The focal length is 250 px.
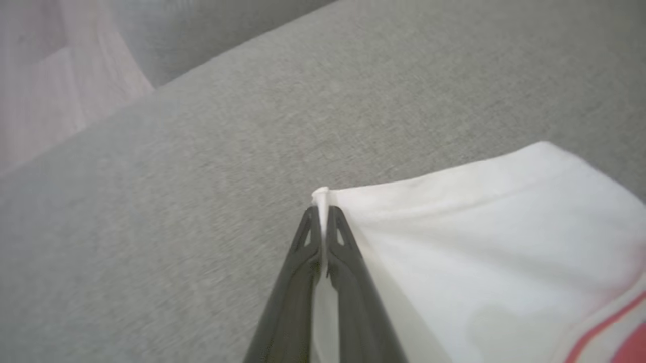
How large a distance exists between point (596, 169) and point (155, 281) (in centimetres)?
21.5

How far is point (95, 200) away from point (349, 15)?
0.195 meters

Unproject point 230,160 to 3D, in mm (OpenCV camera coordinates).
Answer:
(-49, -17, 132)

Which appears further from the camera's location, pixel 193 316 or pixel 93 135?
pixel 93 135

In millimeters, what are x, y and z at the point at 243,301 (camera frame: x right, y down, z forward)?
(-35, 48, 108)

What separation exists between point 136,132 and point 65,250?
0.251ft

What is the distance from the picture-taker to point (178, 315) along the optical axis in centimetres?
10.9

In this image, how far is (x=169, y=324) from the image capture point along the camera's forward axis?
10.8 cm

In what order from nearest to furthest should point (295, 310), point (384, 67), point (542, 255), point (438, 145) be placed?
1. point (295, 310)
2. point (542, 255)
3. point (438, 145)
4. point (384, 67)

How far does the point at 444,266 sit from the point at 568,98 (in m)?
0.115

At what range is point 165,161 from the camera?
0.137m

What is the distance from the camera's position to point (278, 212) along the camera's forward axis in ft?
0.389

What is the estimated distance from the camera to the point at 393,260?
3.98 inches

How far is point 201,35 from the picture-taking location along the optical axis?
0.254 metres

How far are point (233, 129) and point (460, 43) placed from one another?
0.464 feet

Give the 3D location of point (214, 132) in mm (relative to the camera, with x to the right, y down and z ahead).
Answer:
(-62, -34, 140)

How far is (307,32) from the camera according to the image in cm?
16.5

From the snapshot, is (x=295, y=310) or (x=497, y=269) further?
(x=497, y=269)

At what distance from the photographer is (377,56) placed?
146 mm

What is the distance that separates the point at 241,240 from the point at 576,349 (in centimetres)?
13.9

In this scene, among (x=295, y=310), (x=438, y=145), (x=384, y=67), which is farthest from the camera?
(x=384, y=67)

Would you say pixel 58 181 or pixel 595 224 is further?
pixel 58 181

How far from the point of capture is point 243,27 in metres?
0.262
